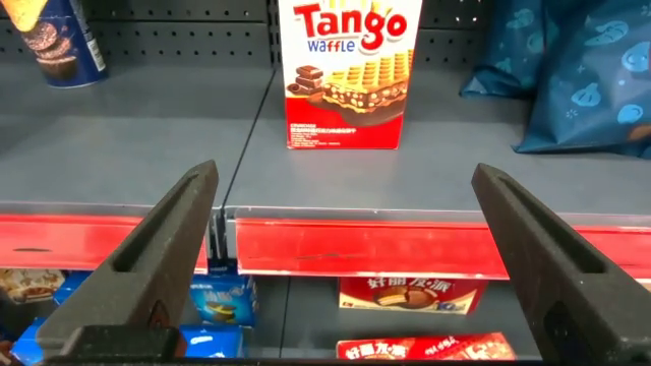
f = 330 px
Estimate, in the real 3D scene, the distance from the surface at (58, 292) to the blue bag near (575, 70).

724 mm

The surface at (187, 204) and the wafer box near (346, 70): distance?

206 mm

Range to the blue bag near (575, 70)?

292 mm

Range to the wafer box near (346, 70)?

271 mm

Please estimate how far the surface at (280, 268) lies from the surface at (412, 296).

456 mm

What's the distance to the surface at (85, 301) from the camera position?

67 mm

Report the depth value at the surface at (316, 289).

684 mm

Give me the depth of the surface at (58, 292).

512 mm

